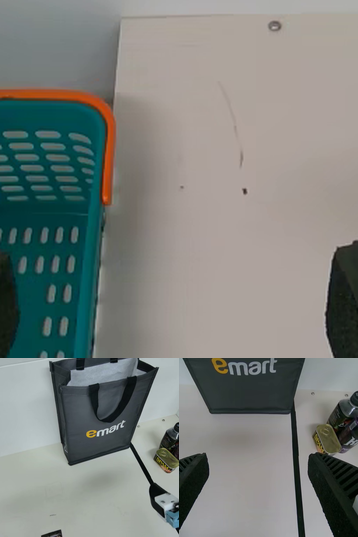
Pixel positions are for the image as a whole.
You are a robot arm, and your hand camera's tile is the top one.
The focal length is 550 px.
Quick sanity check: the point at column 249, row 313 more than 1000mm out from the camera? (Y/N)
N
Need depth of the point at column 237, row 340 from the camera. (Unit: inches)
About 17.1in
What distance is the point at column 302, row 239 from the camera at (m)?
About 0.473m
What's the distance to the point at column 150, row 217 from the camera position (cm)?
About 49.8cm
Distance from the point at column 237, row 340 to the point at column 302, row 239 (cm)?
About 10.7cm
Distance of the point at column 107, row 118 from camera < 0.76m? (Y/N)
Y
